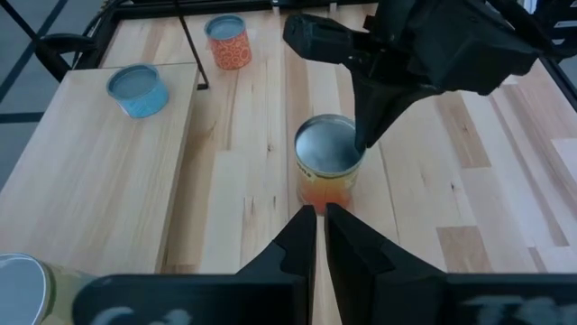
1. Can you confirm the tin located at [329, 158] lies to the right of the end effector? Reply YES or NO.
YES.
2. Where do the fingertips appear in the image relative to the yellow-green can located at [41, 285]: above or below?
Above.
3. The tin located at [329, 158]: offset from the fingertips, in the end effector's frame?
Right: 2.7 cm / down: 3.6 cm / forward: 17.5 cm.
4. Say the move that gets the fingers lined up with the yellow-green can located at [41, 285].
Left: 16.6 cm / down: 7.6 cm.
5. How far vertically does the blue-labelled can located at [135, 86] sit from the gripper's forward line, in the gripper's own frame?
Up: 2.5 cm.
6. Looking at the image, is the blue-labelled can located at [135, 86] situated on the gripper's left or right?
Left.
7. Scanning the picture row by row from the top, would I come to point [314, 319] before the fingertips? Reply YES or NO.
NO.
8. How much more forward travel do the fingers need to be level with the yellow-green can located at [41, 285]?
Roughly 4.7 cm.
